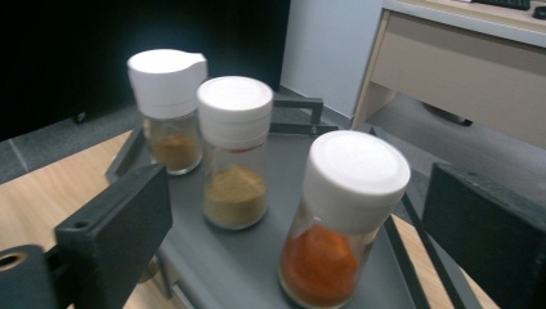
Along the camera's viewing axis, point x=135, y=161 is 32.6 cm out.
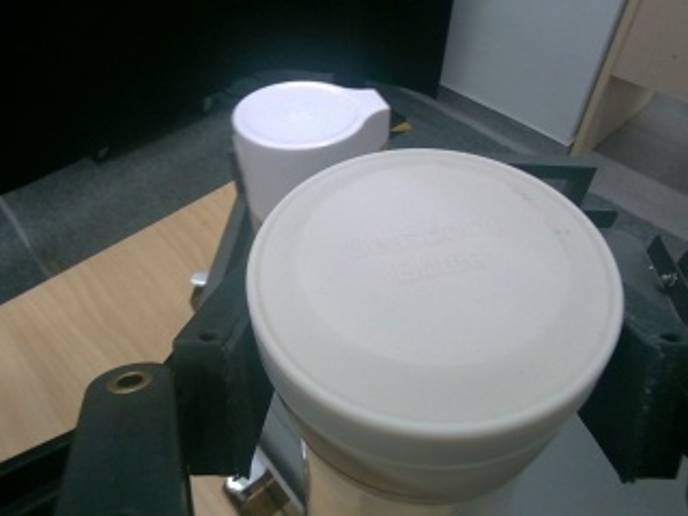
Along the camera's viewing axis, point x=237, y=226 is 30.1 cm out.
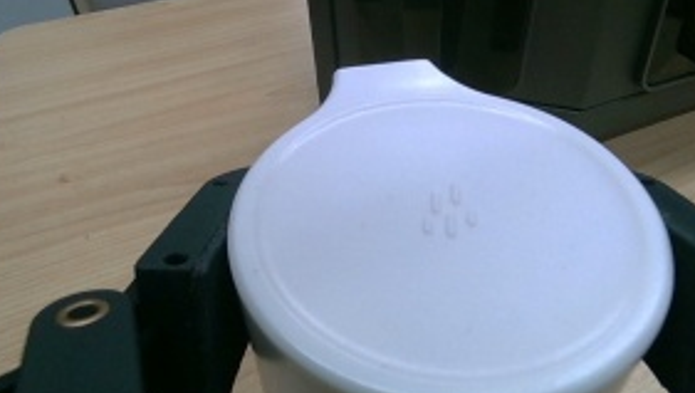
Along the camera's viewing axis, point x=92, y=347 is 6.2 cm out.
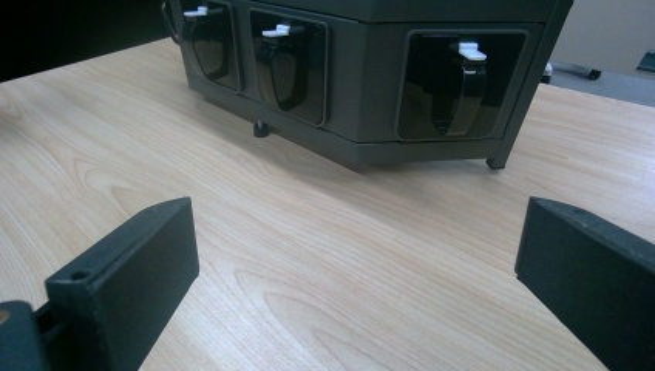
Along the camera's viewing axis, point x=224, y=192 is 31.6 cm out.
